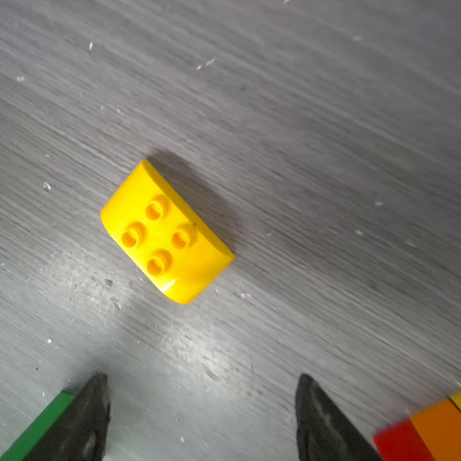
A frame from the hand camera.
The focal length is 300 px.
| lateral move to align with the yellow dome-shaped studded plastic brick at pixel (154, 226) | left 2.4 centimetres |
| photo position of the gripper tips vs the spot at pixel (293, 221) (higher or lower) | lower |
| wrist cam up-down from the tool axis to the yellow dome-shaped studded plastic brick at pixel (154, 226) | up 2.6 centimetres |
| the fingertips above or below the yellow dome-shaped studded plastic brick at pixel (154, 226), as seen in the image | below |
